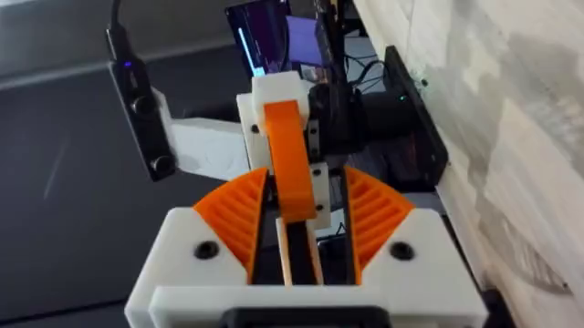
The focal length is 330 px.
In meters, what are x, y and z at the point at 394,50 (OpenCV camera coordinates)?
(0.135, -0.149, 0.457)

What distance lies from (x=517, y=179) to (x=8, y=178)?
3.694 m

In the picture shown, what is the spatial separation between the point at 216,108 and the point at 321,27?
612mm

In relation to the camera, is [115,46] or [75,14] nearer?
[115,46]

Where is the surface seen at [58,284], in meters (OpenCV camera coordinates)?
(-1.749, 0.930, 2.455)

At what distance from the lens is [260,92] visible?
21.4 cm

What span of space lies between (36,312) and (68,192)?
905 millimetres

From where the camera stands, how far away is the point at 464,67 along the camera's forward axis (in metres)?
0.292

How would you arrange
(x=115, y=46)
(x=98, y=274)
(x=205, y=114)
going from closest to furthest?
(x=115, y=46), (x=205, y=114), (x=98, y=274)

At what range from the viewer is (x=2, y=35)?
3.212m

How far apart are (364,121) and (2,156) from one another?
3.692m

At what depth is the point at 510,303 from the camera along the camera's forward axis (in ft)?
0.936

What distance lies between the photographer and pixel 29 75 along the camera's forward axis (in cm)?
332.7

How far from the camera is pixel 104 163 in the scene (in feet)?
9.479

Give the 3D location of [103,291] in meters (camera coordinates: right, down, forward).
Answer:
(-1.405, 0.967, 2.431)

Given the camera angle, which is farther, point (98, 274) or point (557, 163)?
point (98, 274)

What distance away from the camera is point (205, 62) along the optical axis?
11.963 ft

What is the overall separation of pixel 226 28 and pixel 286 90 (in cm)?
401.7

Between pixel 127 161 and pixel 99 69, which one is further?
pixel 99 69

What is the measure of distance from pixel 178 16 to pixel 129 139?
1.620 meters

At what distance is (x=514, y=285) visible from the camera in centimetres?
27.6

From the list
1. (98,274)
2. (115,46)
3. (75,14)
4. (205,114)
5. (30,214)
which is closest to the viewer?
(115,46)

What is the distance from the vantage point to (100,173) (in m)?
2.848
